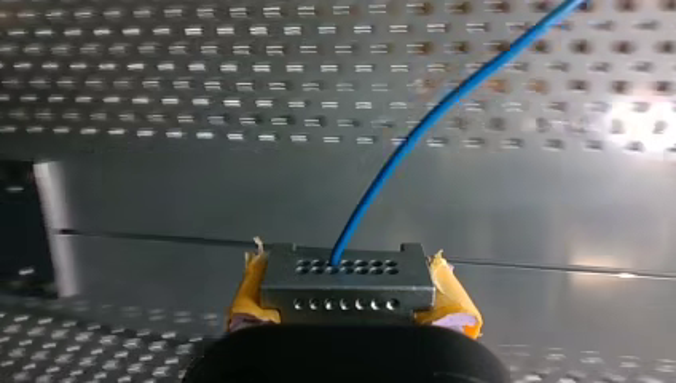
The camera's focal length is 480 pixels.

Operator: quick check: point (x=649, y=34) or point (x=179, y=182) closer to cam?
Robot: Point (x=649, y=34)
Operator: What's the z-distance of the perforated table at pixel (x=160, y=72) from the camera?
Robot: About 29 cm
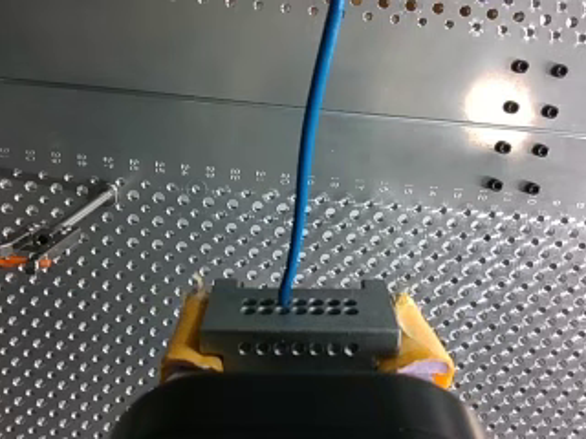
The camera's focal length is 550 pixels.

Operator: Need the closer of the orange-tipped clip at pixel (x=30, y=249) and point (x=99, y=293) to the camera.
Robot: The orange-tipped clip at pixel (x=30, y=249)
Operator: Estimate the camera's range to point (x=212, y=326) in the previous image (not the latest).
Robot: About 33 cm
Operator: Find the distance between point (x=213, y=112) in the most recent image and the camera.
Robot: About 43 cm
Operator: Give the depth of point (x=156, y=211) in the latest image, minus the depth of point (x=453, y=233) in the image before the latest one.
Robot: 17 cm
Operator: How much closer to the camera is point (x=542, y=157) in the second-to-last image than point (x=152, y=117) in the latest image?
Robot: 16 cm
